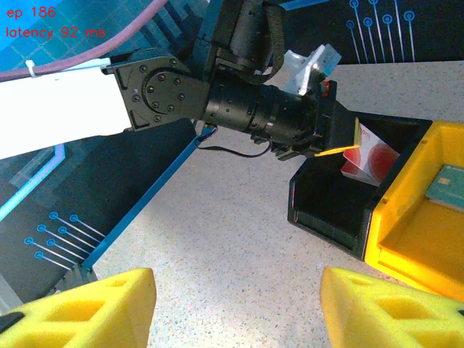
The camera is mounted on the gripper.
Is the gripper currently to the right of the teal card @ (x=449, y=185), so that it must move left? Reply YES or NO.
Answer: NO
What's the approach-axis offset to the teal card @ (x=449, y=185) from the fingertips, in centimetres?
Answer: Around 24 centimeters to go.
